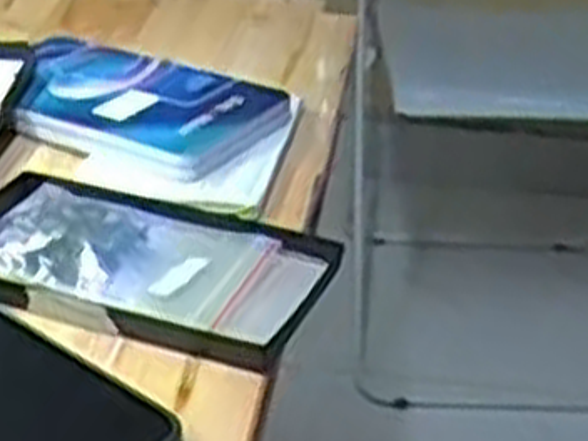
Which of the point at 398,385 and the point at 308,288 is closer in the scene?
the point at 308,288

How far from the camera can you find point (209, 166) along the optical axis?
710mm

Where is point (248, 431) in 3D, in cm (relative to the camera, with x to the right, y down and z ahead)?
(-1.8, 8.5, 52.5)

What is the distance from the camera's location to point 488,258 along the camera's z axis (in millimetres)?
2018

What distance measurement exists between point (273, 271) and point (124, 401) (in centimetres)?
14.4

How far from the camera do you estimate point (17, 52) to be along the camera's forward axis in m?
0.798

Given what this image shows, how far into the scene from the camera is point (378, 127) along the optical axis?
2388 mm

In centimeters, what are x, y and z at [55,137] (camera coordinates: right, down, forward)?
(-13.4, -4.6, 74.0)

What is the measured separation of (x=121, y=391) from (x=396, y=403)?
129.1cm

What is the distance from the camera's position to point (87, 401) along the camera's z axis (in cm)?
52.0

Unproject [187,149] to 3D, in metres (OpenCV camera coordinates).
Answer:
(-0.057, -0.038, 0.709)

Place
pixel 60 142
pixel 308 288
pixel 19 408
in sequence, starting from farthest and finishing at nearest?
pixel 60 142 → pixel 308 288 → pixel 19 408

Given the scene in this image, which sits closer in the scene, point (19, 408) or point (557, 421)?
point (19, 408)

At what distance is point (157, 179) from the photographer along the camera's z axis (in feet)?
2.333

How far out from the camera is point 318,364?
1.814 m

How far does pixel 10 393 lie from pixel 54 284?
3.40 inches

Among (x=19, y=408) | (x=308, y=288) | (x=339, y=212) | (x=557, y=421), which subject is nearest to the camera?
(x=19, y=408)

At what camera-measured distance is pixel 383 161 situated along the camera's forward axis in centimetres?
239.1

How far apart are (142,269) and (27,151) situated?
0.537ft

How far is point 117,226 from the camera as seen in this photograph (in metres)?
0.646

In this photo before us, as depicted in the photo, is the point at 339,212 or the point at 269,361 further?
the point at 339,212

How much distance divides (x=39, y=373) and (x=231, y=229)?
144 mm

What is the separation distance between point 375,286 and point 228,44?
0.994m
